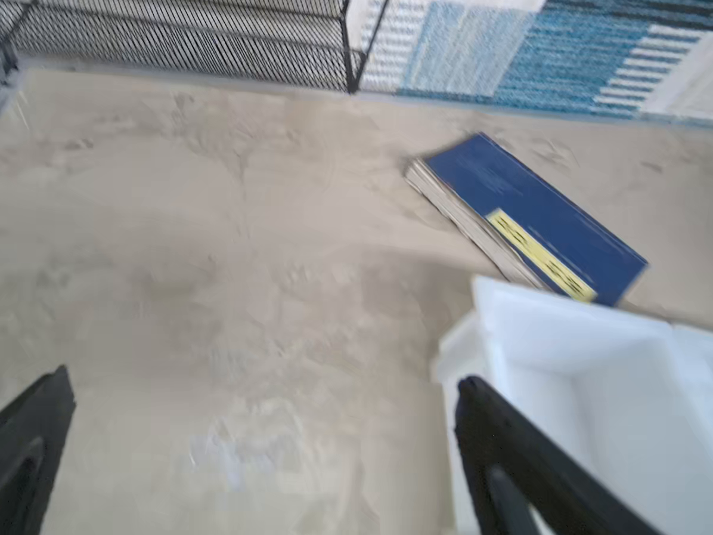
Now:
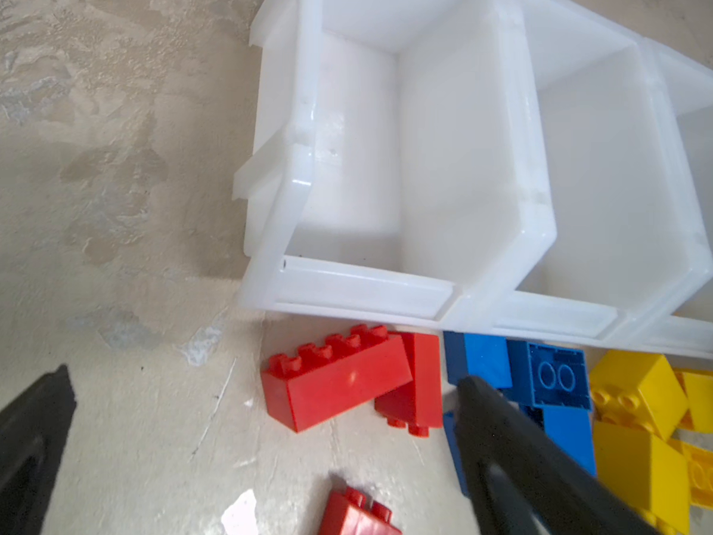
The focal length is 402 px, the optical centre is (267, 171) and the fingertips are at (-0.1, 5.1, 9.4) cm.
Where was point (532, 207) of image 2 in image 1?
out of view
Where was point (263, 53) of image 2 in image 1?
[445, 391]
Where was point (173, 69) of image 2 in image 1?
[372, 412]
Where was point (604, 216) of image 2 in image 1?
out of view
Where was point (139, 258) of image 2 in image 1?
out of view
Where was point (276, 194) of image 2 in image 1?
out of view
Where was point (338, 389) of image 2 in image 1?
out of view
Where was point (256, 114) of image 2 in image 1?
[448, 455]
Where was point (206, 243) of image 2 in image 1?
out of view
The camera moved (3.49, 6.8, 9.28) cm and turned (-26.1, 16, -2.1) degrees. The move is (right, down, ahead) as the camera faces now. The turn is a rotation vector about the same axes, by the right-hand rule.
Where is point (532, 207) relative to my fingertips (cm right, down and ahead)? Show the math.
In image 1: out of view, so can't triangulate
Depth ≈ 18.0 cm
Right of the camera = (x - centre x) * depth / focal length = (532 - 267) * 18.0 / 402 = 11.9 cm
Down from the camera = (y - centre y) * depth / focal length = (207 - 171) * 18.0 / 402 = 1.6 cm
From the fingertips = (right, down, depth) - fingertips = (11.9, 1.6, 18.0) - (-0.1, 5.1, 9.4) = (12.0, -3.5, 8.6) cm
Between the fingers? no
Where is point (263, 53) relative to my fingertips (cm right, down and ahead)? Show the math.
In image 1: (445, 391)
Lens distortion: small, but non-square pixels can throw off triangulation
Depth ≈ 23.8 cm
Right of the camera ≈ -0.2 cm
Down from the camera ≈ -6.6 cm
From the fingertips = (right, down, depth) - fingertips = (-0.2, -6.6, 23.8) - (-0.1, 5.1, 9.4) = (-0.1, -11.7, 14.4) cm
Between the fingers? no
